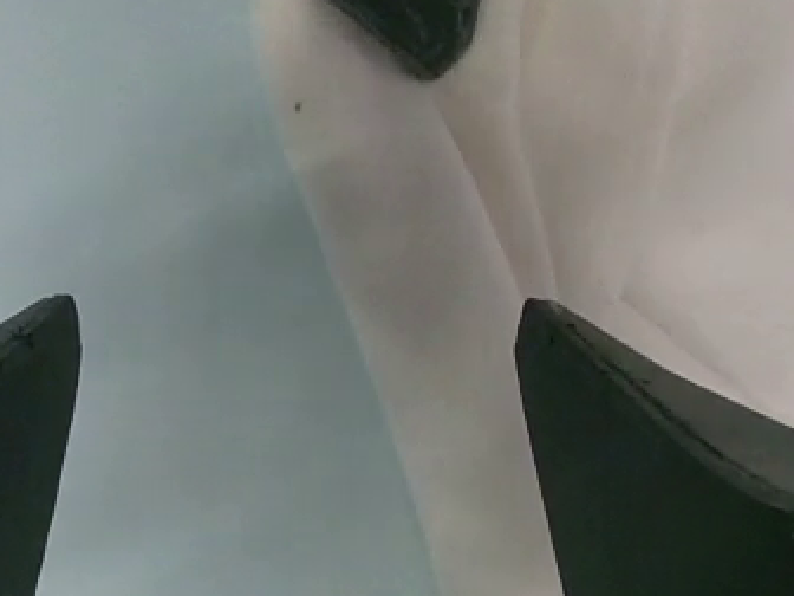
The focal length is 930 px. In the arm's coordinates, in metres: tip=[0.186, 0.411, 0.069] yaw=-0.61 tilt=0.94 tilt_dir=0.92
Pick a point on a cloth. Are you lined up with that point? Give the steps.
Cloth: pixel (736, 126)
Spot straight below the gripper: (286, 307)
Error right in the image ~ 0.100 m
Error up in the image ~ 0.040 m
Image right, in the arm's axes = (cos(yaw), sin(yaw)) = (cos(-0.61), sin(-0.61)) = (0.820, -0.573)
Image up, in the arm's axes = (-sin(yaw), cos(yaw)) = (0.573, 0.820)
Move = error right * image right + error up * image up = 0.100 * (0.820, -0.573) + 0.040 * (0.573, 0.820) = (0.105, -0.025) m
New position = tip + move = (0.186, 0.411) + (0.105, -0.025) = (0.291, 0.386) m
Length of the move = sqrt(0.105**2 + (-0.025)**2) = 0.108 m
Lined up (within 0.02 m)? 0.108 >= 0.02, so no
